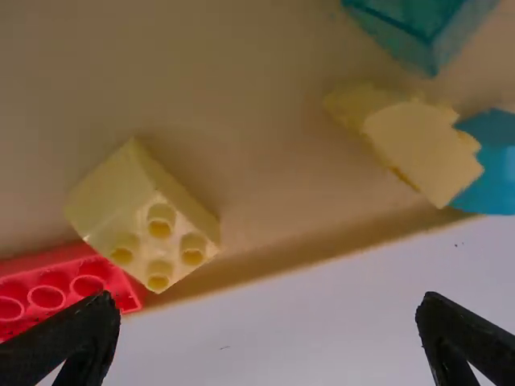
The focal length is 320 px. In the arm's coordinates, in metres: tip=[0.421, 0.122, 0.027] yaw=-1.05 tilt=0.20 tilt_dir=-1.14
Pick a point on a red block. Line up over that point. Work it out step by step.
Red block: pixel (59, 290)
Spot straight below the gripper: (243, 227)
Error right in the image ≈ -0.073 m
Error up in the image ≈ -0.013 m
Image right, in the arm's axes = (cos(yaw), sin(yaw)) = (cos(-1.05), sin(-1.05)) = (0.498, -0.867)
Image up, in the arm's axes = (-sin(yaw), cos(yaw)) = (0.867, 0.498)
Move = error right × image right + error up × image up = -0.073 × (0.498, -0.867) + (-0.013) × (0.867, 0.498) = (-0.048, 0.057) m
New position = tip + move = (0.421, 0.122) + (-0.048, 0.057) = (0.373, 0.179) m
Length of the move = √((-0.048)² + 0.057²) = 0.075 m
Already lined up (within 0.02 m)? 0.075 ≥ 0.02, so no
